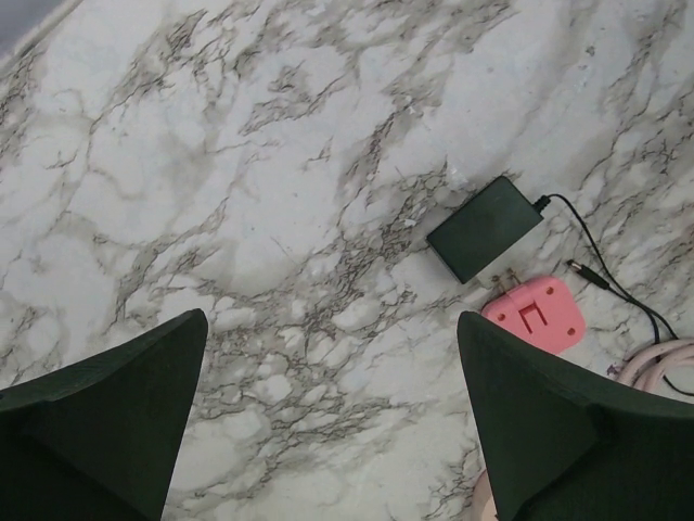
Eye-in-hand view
Q1. To bring the pink square socket block at (538, 309) within the gripper's grasp, should the gripper travel toward the camera image's left side?
A1. no

Q2. Which image half, right or left, should the arm drop a lid in so it shares a side with the pink square socket block at (538, 309)?
A2. right

